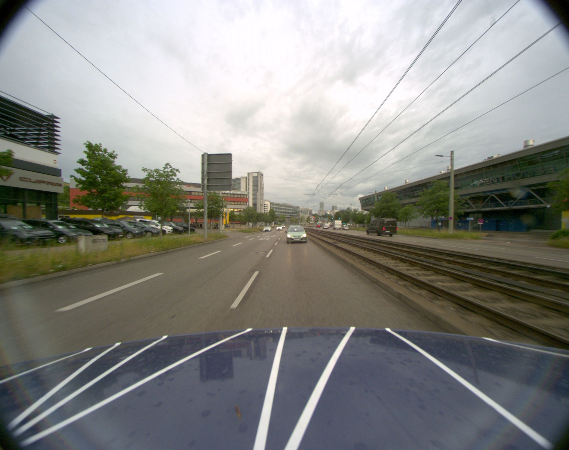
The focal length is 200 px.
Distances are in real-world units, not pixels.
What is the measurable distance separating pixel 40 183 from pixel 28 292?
25314mm

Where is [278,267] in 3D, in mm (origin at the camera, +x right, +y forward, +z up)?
(-306, 8051, -1606)

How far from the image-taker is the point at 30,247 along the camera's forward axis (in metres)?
11.9

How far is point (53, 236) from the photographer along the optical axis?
12555 mm

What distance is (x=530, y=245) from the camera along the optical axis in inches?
684

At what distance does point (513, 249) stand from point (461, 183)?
4698 centimetres

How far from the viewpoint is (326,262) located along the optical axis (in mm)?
8718

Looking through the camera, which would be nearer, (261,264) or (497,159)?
(261,264)

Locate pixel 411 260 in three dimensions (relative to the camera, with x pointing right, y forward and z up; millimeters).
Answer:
(5435, 8598, -1420)

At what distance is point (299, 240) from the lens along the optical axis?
17662 mm

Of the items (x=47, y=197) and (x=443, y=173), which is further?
(x=443, y=173)

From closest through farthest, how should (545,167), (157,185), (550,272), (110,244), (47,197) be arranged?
(550,272)
(110,244)
(157,185)
(47,197)
(545,167)

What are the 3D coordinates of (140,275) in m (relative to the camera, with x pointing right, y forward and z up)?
(-5.30, 7.30, -1.75)

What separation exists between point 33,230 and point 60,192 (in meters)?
15.3

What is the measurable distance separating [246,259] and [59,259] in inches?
272

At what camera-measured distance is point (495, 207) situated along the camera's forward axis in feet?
132

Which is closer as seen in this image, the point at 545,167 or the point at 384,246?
the point at 384,246

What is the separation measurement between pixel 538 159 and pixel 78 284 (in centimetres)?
5973

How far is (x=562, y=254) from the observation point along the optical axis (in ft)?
38.1

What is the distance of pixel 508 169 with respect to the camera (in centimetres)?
3958

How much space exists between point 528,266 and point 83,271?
53.0 ft

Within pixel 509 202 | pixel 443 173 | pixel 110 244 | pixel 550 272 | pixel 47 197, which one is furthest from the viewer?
pixel 443 173

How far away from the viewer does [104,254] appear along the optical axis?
9557 mm
